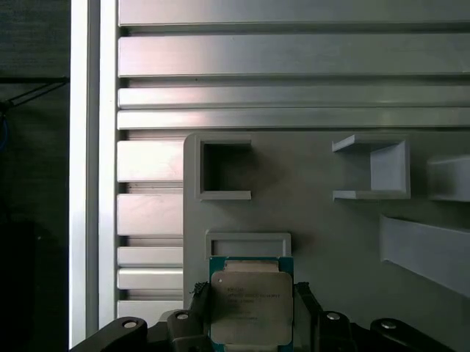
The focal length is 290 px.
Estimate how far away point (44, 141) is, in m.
1.08
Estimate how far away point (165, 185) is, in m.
0.22
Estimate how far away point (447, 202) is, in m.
0.21
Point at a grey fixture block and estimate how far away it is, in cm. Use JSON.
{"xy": [387, 150], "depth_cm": 18.6}
